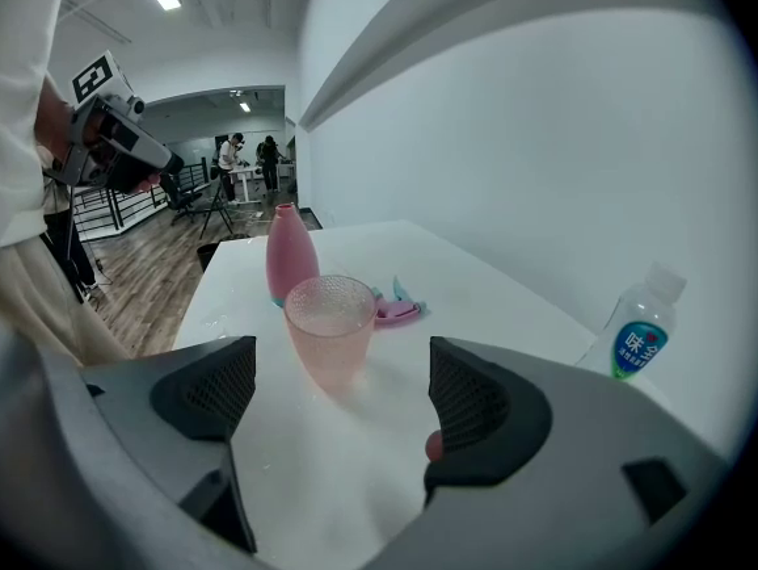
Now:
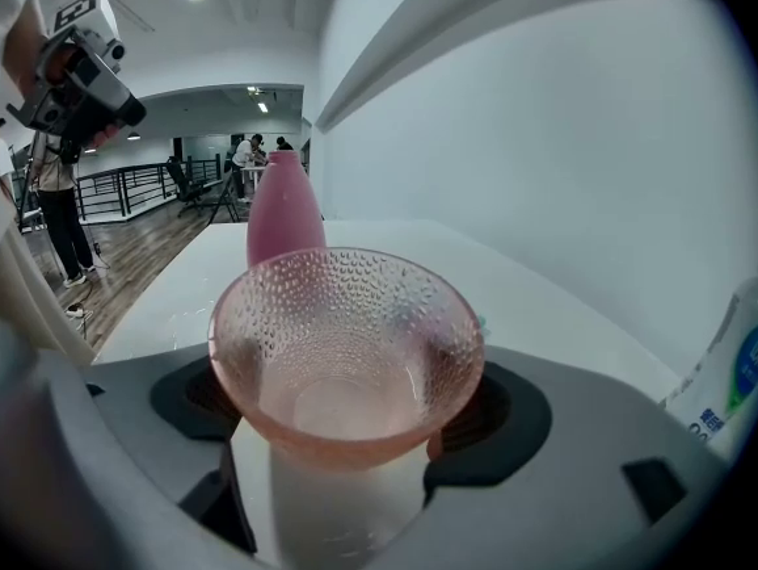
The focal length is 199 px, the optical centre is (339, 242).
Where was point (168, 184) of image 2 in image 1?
[157, 193]
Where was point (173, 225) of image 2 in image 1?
[168, 234]
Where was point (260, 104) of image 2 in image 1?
[242, 104]
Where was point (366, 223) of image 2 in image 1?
[350, 230]
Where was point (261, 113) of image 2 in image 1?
[243, 113]
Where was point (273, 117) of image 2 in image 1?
[255, 115]
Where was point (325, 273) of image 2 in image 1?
[318, 288]
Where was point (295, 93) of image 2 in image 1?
[276, 92]
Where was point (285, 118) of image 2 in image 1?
[267, 116]
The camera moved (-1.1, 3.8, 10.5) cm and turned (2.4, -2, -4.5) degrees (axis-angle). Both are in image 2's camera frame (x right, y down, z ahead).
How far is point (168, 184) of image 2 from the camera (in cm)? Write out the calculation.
In image 1: (157, 193)
Lens distortion: too large to triangulate
Depth ≈ 357.1 cm
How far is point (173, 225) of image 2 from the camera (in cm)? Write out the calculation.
In image 1: (168, 234)
Lens distortion: too large to triangulate
Depth ≈ 258.0 cm
